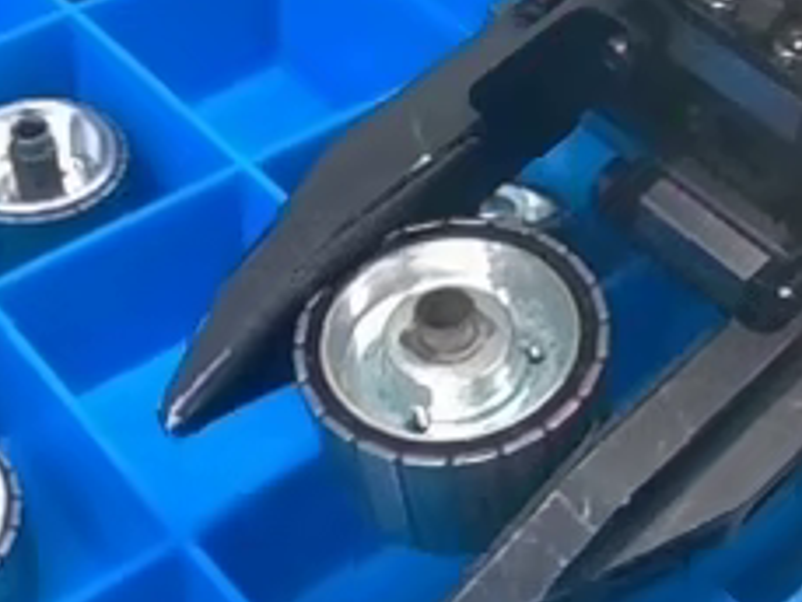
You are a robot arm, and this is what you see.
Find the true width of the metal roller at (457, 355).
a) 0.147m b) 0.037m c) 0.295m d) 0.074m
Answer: b
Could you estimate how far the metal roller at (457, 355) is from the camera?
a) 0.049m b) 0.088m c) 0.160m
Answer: c
